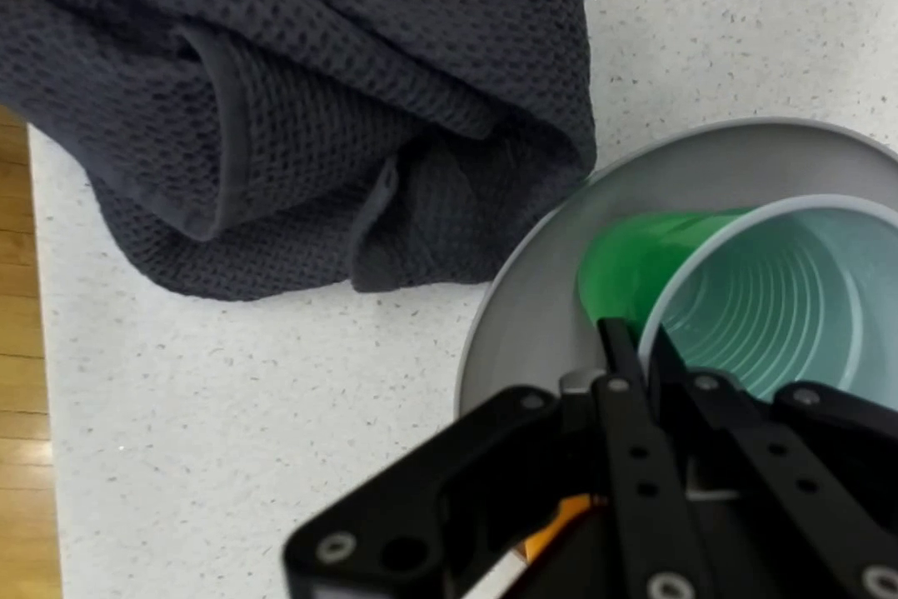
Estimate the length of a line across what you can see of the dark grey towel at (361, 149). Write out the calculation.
Physical size: about 16.4 cm
Opposite edges: (67, 149), (594, 149)
Size in the image = 594 - 67 = 527 px
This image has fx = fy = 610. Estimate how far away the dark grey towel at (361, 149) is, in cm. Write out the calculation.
Depth = focal length * physical size / size in the image = 610 * 16.4 / 527 = 19.0 cm
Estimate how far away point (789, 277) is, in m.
0.203
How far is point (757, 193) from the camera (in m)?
0.272
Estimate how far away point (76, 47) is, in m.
0.158
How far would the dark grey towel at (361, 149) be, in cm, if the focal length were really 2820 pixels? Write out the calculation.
Depth = focal length * physical size / size in the image = 2820 * 16.4 / 527 = 87.8 cm
